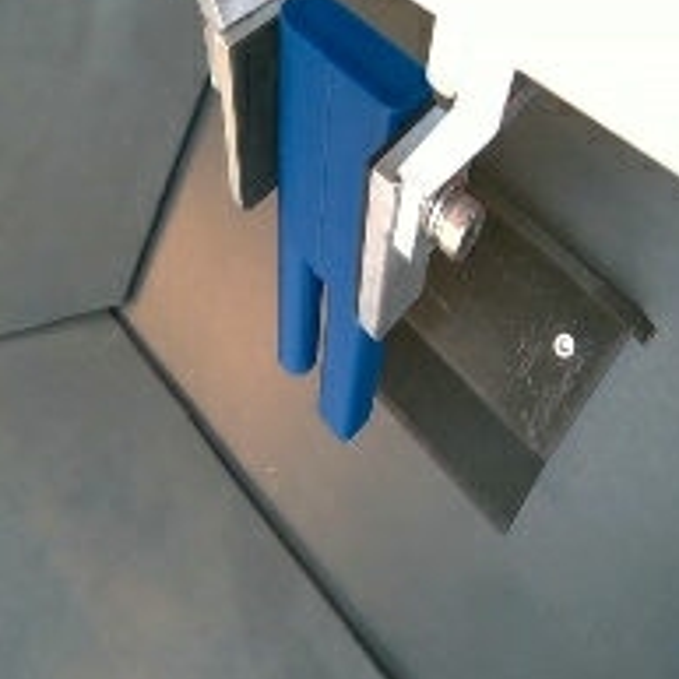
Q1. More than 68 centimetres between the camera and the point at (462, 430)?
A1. No

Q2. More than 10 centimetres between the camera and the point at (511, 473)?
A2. Yes

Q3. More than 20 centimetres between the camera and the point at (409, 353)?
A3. Yes

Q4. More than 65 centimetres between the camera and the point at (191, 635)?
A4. No

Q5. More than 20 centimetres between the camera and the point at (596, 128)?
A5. Yes

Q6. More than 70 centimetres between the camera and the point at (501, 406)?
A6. No

